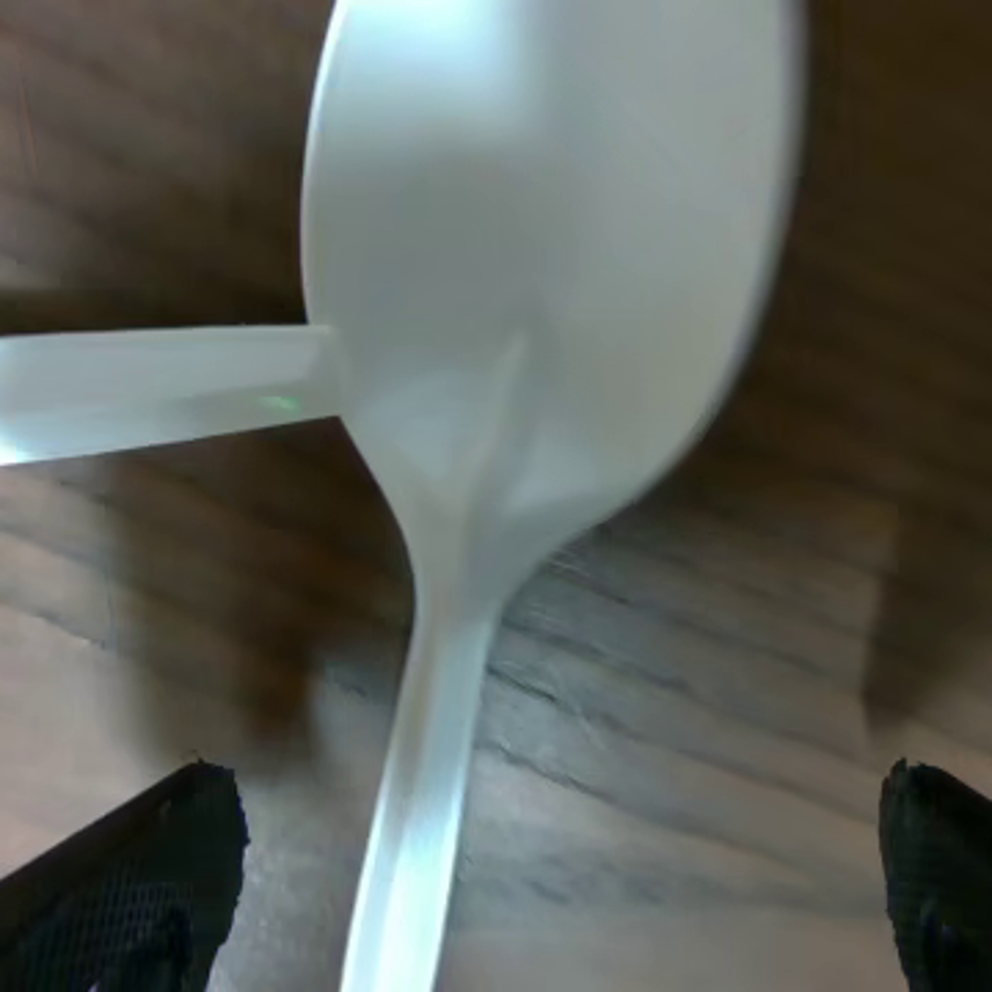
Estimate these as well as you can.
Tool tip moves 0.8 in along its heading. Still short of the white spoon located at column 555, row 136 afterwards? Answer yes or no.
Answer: No
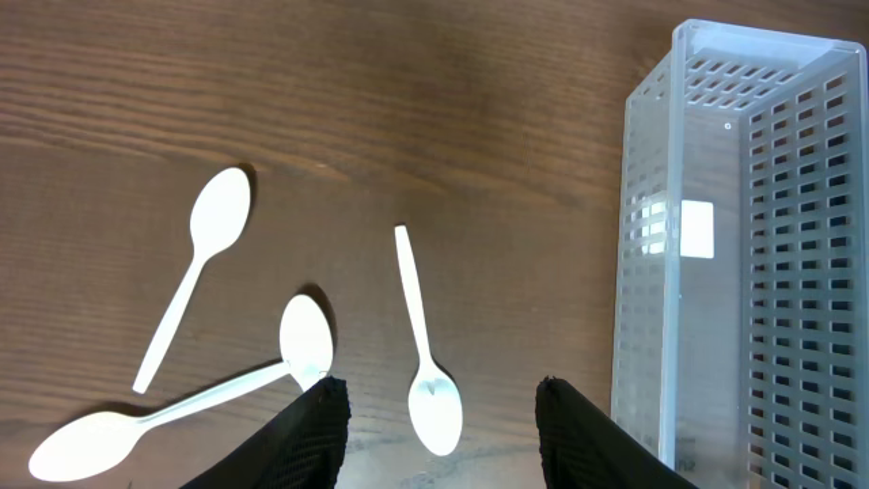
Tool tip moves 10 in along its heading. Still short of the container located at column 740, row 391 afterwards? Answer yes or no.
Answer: No
